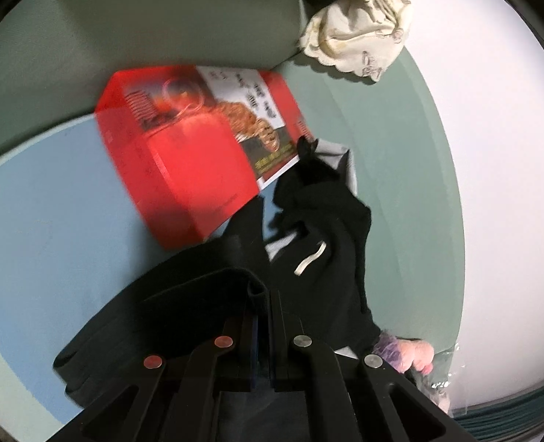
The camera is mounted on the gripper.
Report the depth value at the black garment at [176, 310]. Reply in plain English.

It's about 149mm away.

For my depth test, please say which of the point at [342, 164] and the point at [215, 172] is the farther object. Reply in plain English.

The point at [342, 164] lies farther out.

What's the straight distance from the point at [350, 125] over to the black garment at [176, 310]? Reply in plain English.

That's roughly 501mm.

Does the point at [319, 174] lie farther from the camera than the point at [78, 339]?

Yes

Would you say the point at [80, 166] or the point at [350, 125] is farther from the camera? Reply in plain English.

It would be the point at [350, 125].

